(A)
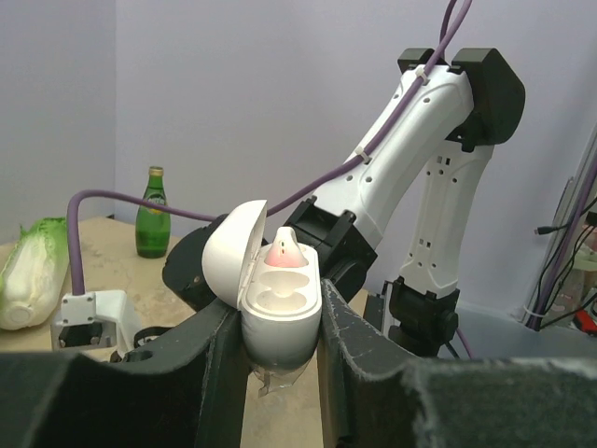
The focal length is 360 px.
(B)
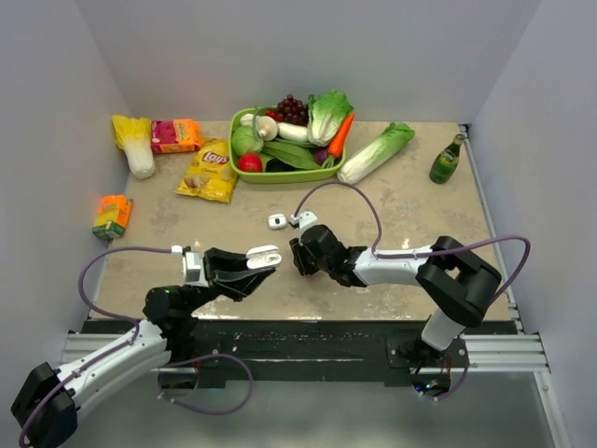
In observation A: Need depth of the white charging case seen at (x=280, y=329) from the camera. ~3.9in
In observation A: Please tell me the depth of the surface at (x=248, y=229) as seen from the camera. ~4.3in
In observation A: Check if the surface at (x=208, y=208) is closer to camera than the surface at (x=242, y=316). no
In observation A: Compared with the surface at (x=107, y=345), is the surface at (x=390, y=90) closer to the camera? no
